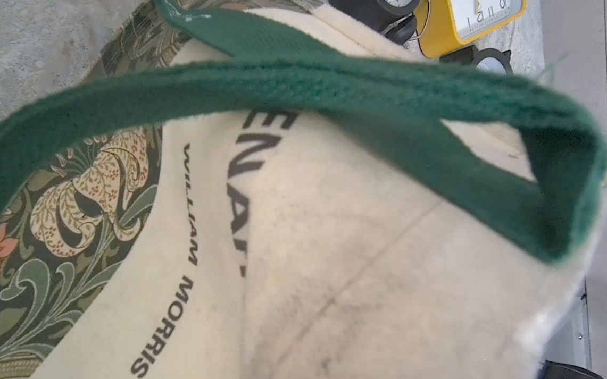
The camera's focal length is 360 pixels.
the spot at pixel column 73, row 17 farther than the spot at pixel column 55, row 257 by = 9.2cm
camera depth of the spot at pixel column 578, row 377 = 41.5cm
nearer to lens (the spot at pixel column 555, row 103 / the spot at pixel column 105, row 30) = the spot at pixel column 555, row 103
